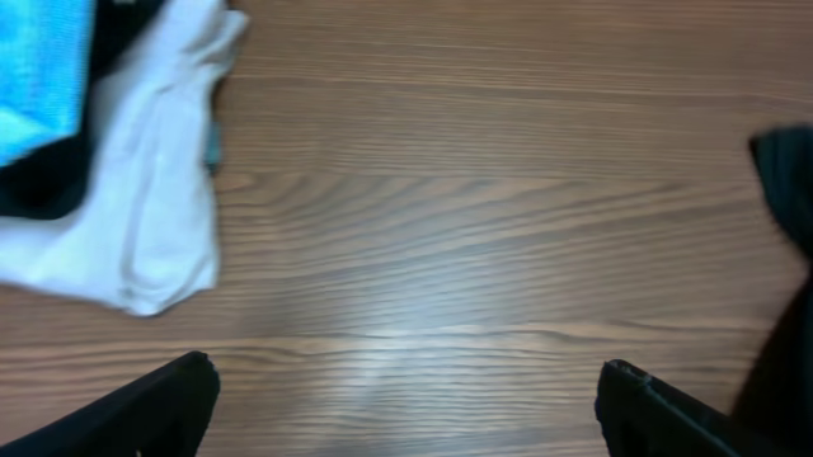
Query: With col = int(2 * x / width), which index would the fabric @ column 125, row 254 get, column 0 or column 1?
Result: column 0
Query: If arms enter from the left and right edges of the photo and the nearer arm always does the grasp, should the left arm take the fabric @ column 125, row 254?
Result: yes
